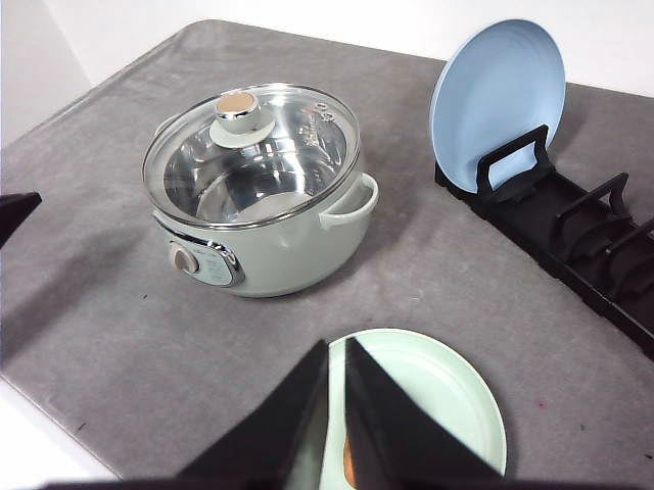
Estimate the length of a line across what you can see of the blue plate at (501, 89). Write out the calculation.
True size ~ 19.0 cm
Edge pixels: (432, 140), (560, 58)
Apparent size = sqrt((560 - 432)**2 + (140 - 58)**2) = 152 px
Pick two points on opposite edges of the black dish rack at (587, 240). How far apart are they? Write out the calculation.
True size ~ 12.2 cm
Edge pixels: (541, 265), (615, 175)
Apparent size = sqrt((615 - 541)**2 + (265 - 175)**2) = 117 px
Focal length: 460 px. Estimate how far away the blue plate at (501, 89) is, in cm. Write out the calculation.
Depth = focal length * true size / apparent size = 460 * 19.0 / 152 = 57.5 cm
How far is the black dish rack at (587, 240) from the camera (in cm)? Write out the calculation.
Depth = focal length * true size / apparent size = 460 * 12.2 / 117 = 48.0 cm
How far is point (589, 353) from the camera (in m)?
0.456
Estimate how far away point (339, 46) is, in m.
0.907
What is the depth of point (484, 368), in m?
0.459
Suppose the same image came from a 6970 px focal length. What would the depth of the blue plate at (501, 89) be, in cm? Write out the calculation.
Depth = focal length * true size / apparent size = 6970 * 19.0 / 152 = 871.2 cm
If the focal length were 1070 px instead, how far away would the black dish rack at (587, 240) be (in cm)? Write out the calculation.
Depth = focal length * true size / apparent size = 1070 * 12.2 / 117 = 111.6 cm
